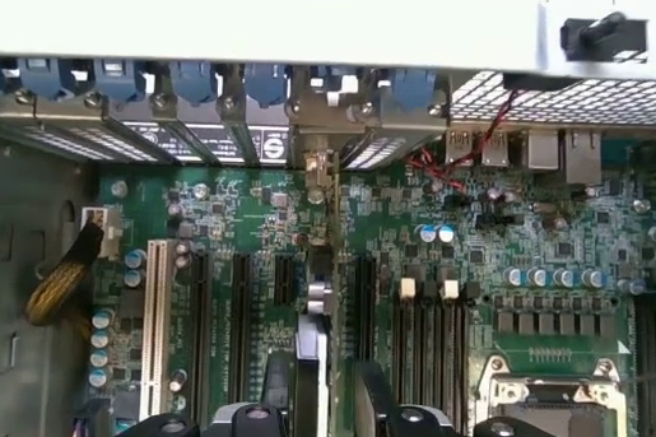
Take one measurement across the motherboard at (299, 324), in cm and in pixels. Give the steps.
Real size ~ 27.2 cm
Edges: (93, 324), (634, 324)
Apparent size = 634 - 93 = 541 px
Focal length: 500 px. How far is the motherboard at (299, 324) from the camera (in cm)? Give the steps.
Depth = focal length * real size / apparent size = 500 * 27.2 / 541 = 25.1 cm
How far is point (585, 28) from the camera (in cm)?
10.9
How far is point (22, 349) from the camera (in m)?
0.197
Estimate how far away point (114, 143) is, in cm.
19.4
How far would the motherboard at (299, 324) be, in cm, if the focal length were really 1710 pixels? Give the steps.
Depth = focal length * real size / apparent size = 1710 * 27.2 / 541 = 86.0 cm
